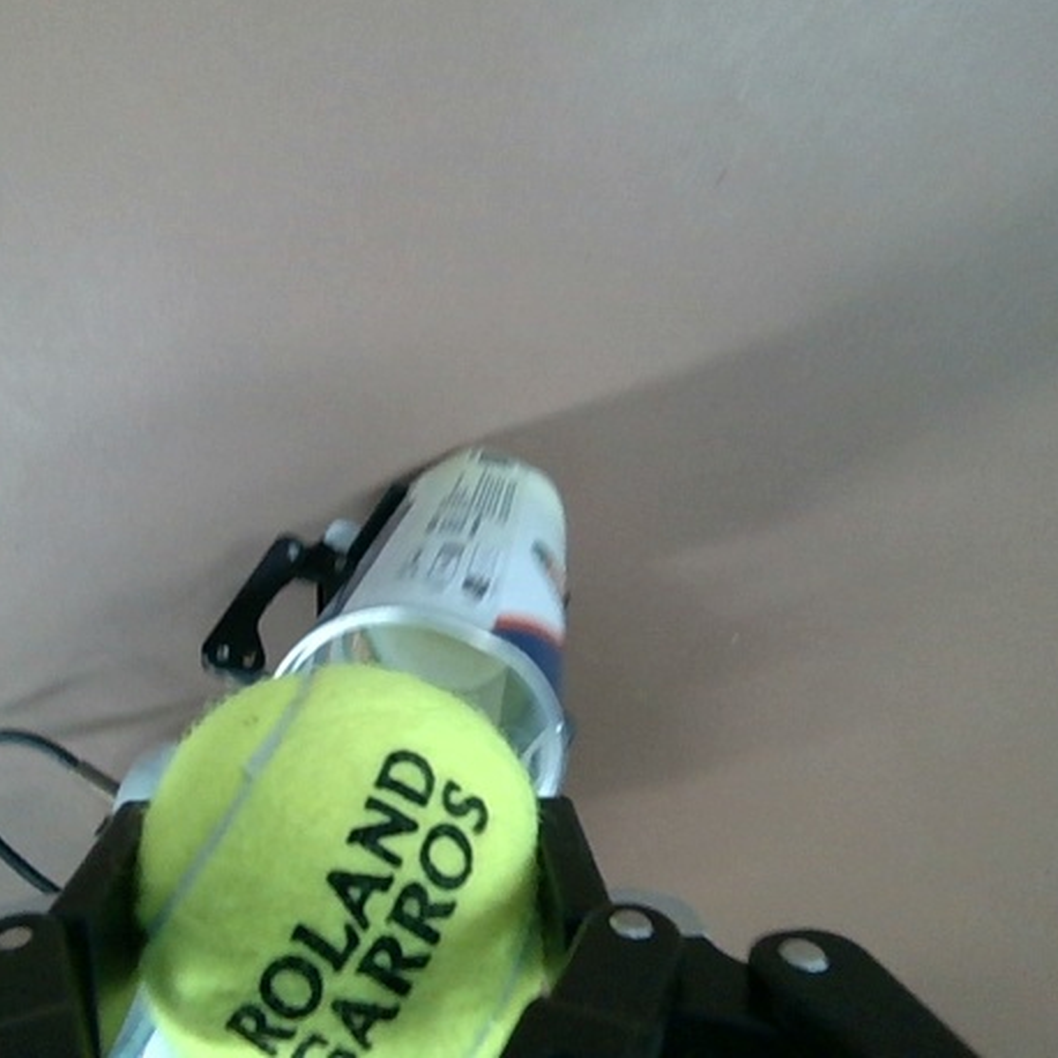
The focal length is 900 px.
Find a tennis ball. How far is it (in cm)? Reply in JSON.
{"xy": [340, 867], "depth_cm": 12.4}
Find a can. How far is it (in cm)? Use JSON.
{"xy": [453, 601], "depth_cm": 24.1}
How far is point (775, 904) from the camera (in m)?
0.47
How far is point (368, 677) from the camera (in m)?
0.14
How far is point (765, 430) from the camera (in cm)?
39.1
